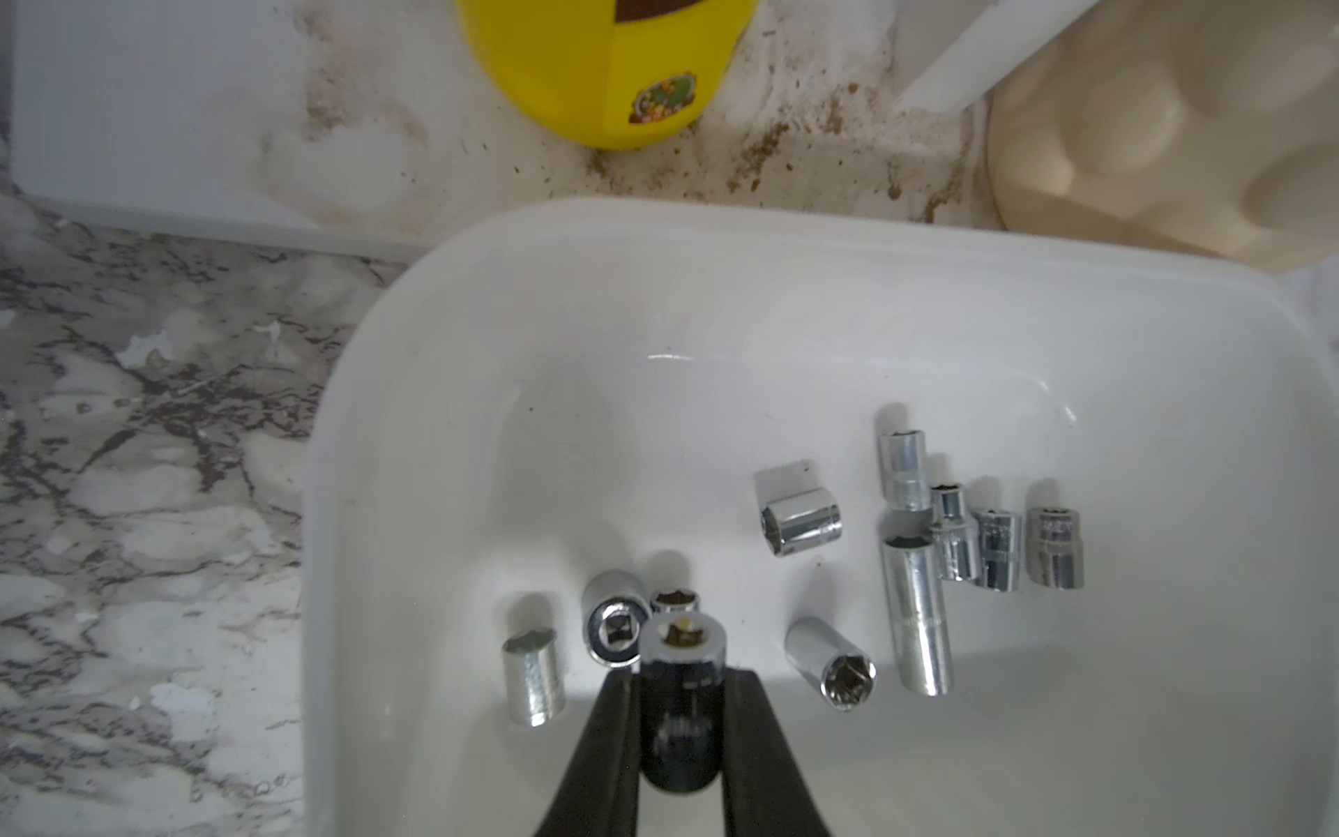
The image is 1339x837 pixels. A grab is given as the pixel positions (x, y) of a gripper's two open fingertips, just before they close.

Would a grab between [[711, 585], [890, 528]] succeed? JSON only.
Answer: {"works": false, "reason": "blocked"}

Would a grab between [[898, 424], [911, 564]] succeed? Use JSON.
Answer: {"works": false, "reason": "misses"}

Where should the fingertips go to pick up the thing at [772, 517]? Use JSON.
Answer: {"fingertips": [[743, 528], [848, 517]]}

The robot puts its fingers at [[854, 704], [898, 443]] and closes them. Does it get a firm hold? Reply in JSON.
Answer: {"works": false, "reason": "slips"}

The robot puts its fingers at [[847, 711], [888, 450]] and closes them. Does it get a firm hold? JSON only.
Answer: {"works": false, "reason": "slips"}

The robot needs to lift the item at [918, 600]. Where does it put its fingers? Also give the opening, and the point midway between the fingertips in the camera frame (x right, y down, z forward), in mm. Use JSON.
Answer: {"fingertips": [[853, 561], [1027, 555]], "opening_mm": 71, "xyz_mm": [95, 44, 166]}

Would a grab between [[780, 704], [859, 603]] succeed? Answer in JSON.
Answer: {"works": true}

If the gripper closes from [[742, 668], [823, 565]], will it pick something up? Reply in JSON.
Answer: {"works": false, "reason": "slips"}

